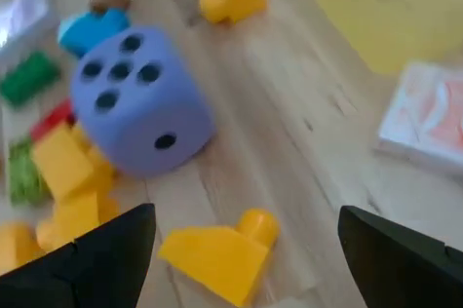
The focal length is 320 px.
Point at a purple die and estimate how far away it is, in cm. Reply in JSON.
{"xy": [136, 99], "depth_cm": 19.6}
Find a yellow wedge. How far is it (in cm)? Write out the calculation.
Location: (220, 251)
Opposite edges: (188, 227), (265, 266)
Span in the image = sqrt((265 - 188)^2 + (266 - 227)^2) = 86 px
Physical span ≈ 5.4 cm
Distance from the camera = focal length * physical span / span in the image = 320 * 5.4 / 86 = 20.1 cm
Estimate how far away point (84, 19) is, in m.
0.316
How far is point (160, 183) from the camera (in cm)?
25.8
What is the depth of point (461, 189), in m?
0.201
